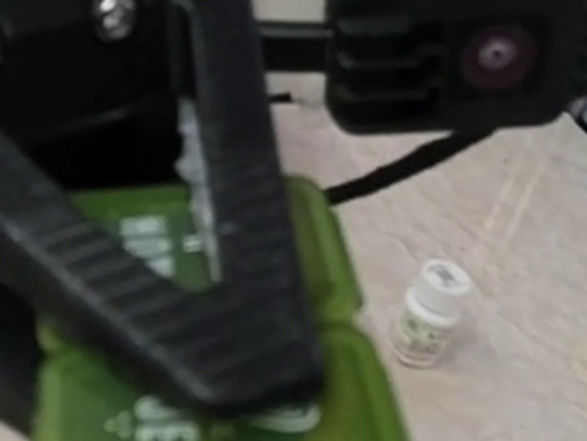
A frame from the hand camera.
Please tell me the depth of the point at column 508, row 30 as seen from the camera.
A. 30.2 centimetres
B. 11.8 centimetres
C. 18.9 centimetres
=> C
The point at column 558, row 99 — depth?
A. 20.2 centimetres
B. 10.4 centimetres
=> A
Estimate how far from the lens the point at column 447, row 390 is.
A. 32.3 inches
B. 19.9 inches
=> B
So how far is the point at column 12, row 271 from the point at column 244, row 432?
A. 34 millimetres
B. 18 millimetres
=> A
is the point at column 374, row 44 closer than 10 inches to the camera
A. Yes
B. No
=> A
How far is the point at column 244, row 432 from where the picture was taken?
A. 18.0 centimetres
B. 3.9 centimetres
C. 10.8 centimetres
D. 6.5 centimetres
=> C
